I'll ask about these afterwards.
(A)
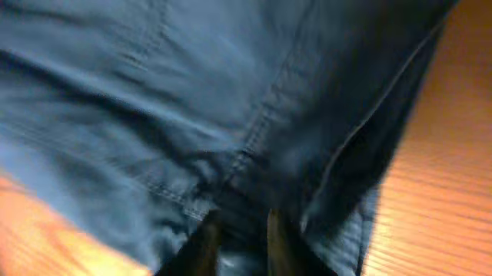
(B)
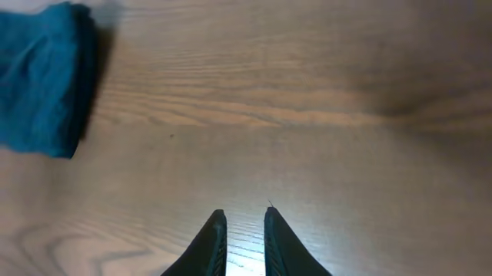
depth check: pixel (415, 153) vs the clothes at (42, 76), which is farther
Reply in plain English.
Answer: The clothes at (42, 76), by depth.
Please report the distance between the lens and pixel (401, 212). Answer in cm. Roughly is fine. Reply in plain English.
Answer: Approximately 25 centimetres.
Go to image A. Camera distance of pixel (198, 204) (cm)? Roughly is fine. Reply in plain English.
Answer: The camera is 16 centimetres from pixel (198, 204).
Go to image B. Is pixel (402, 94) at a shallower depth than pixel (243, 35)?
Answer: yes
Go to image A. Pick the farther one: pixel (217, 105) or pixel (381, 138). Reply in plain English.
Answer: Pixel (217, 105).
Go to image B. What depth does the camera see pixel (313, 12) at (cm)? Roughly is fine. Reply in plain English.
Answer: It's roughly 32 centimetres from the lens.
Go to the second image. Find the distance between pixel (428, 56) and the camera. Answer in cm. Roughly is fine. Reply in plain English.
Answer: Close to 26 centimetres.
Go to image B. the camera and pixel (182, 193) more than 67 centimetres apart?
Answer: no
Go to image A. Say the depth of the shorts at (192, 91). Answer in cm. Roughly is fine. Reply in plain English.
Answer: It's roughly 14 centimetres from the lens.
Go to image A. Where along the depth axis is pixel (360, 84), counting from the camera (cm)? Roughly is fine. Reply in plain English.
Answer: Somewhere near 11 centimetres.
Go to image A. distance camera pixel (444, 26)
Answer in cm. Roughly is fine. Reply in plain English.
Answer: It's about 10 centimetres away.
